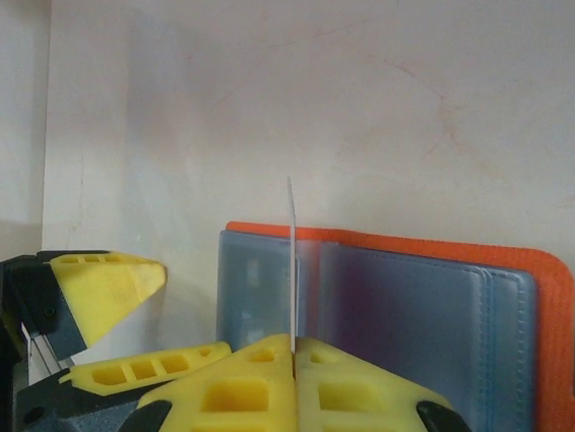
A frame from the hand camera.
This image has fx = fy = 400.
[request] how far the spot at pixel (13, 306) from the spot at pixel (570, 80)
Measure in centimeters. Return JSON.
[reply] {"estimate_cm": 24}
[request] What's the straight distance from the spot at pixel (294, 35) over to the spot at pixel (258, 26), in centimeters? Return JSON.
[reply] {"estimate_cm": 3}
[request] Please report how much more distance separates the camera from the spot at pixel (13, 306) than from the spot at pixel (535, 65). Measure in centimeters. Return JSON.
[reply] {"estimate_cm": 10}
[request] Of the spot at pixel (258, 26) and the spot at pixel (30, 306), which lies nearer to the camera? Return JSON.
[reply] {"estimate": "spot at pixel (258, 26)"}
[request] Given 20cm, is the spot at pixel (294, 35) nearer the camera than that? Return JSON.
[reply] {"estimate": true}
